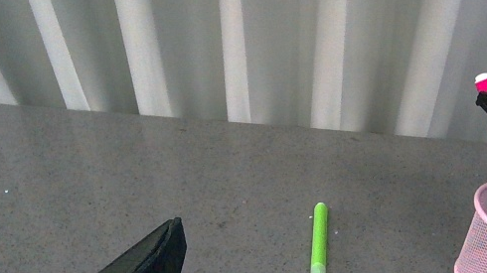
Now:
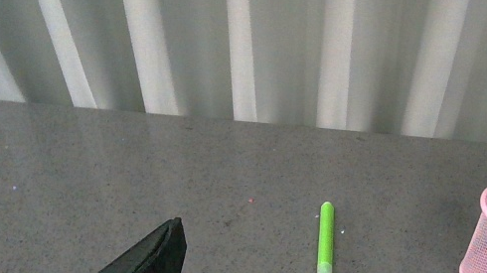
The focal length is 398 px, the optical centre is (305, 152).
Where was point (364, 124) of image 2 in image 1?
[358, 124]
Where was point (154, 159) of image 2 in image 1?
[147, 161]
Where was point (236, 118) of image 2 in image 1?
[230, 119]
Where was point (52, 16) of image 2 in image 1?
[43, 18]
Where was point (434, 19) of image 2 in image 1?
[427, 19]
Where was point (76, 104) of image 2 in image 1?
[69, 107]
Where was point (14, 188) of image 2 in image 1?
[6, 191]
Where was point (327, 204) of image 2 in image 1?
[321, 205]
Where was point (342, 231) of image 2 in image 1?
[336, 232]
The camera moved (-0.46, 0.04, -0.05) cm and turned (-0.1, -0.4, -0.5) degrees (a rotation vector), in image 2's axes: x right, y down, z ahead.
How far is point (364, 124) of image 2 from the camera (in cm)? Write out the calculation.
Same point in image 1: (358, 124)
Lens distortion: small
Corrected for the turn = (358, 124) rotated by (0.1, 0.4, 0.5) degrees = (361, 124)
Shift in x = 361 − 364 = -3 px, too small to triangulate
Estimated depth ≈ 67.9 cm
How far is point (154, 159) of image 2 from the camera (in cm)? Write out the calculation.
Same point in image 1: (147, 161)
Lens distortion: small
Corrected for the turn = (147, 161) rotated by (0.1, 0.4, 0.5) degrees = (150, 159)
Shift in x = 150 − 154 = -4 px, too small to triangulate
Estimated depth ≈ 57.7 cm
